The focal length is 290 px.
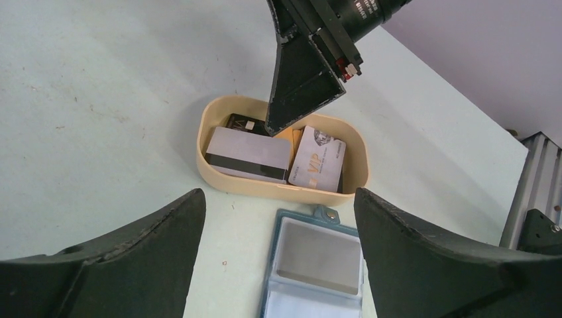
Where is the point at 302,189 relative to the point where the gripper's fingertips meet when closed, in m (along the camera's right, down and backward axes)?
(0.021, 0.011, -0.130)

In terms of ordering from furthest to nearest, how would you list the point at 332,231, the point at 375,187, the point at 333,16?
the point at 375,187, the point at 332,231, the point at 333,16

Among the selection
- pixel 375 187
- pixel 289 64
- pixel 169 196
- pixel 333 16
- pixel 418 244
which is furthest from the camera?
pixel 375 187

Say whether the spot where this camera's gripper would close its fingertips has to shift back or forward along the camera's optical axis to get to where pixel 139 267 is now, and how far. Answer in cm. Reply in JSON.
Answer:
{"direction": "back", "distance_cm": 6.9}

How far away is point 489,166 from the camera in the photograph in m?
0.456

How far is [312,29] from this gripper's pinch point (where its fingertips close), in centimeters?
13.3

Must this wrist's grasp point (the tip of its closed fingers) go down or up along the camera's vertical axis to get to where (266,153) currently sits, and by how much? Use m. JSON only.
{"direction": "up", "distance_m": 0.025}

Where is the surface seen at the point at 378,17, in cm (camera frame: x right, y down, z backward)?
(7.5, -11.2, -22.3)

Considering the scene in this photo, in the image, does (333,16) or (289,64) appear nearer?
(333,16)

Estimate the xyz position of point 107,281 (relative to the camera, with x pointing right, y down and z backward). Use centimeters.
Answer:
(-4.1, 2.8, -6.6)

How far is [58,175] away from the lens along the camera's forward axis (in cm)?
26.0

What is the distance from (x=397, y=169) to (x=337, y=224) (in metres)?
0.136

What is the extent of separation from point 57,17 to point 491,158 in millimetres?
654

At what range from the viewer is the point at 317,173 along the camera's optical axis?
1.051 ft

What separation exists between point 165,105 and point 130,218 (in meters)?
0.135

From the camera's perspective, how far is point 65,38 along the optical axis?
1.085 ft

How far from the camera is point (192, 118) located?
0.331 metres

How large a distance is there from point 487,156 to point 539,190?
9.9 centimetres

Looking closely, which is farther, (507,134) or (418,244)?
(507,134)

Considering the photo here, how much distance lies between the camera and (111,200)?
0.263 meters

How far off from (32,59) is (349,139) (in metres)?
0.364

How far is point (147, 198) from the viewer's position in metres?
0.274

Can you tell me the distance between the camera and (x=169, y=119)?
0.321 metres

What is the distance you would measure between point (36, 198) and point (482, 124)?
0.637 m

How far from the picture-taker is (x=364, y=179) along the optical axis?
31.1 centimetres

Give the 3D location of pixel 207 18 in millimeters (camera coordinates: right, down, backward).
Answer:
(-112, -210, -419)

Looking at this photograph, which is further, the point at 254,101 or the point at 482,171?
the point at 482,171
